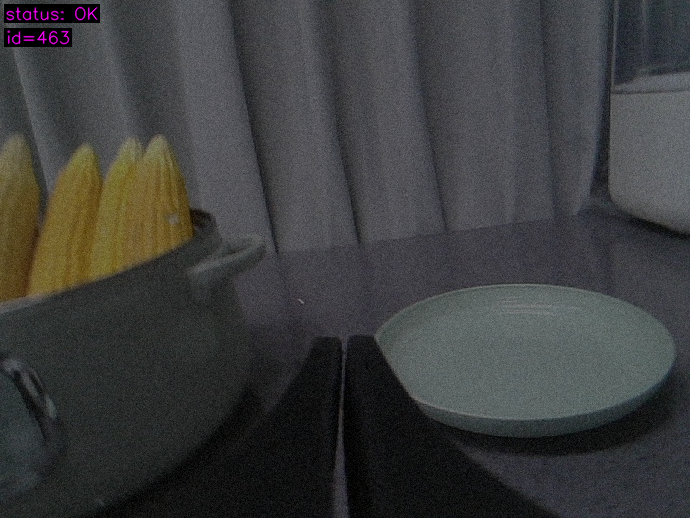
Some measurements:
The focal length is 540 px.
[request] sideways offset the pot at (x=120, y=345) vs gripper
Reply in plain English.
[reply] The left/right gap between the gripper fingers and the pot at (x=120, y=345) measures 0.120 metres to the left.
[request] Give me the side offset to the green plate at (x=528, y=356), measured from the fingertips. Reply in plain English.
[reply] Seen from the wrist camera, the green plate at (x=528, y=356) is offset from the fingertips by 0.136 metres to the right.
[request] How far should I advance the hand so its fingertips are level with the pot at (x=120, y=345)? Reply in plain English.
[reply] In the pointing direction, the distance still to close between the jaws and the pot at (x=120, y=345) is 0.152 metres.
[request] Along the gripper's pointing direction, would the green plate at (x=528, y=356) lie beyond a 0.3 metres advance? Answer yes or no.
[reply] no
